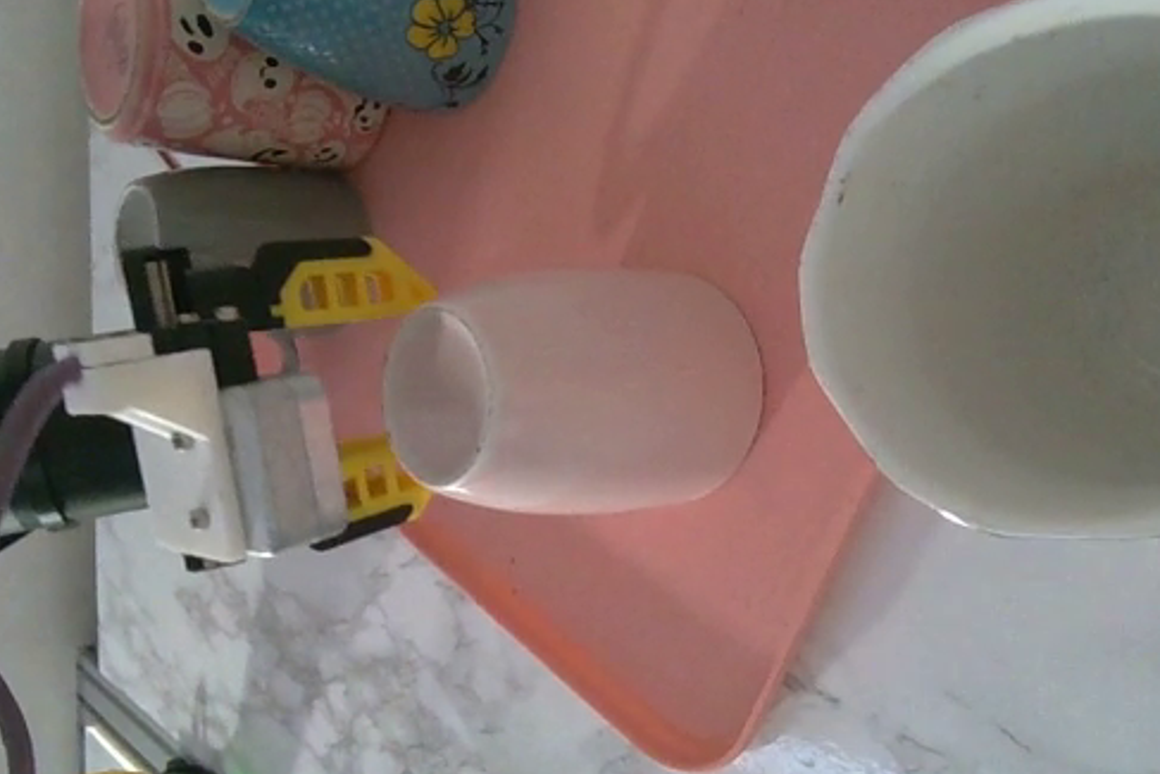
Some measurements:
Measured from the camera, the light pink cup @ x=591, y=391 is 25.9 cm away.
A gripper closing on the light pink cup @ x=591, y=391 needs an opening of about 7.1 cm.
